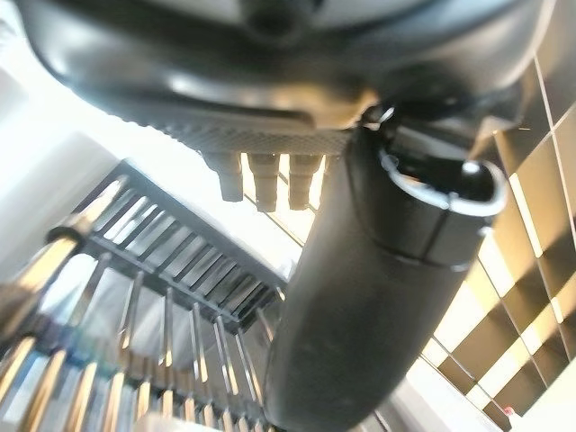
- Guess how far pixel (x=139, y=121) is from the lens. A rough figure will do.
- around 6 cm
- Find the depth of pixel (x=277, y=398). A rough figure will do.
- around 9 cm
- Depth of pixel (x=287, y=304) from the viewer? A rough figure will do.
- around 8 cm
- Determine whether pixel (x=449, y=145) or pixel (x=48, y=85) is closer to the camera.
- pixel (x=449, y=145)
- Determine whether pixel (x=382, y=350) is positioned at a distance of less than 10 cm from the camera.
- yep
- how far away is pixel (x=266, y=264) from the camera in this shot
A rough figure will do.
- around 30 cm
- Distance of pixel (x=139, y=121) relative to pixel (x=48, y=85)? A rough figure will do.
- around 22 cm
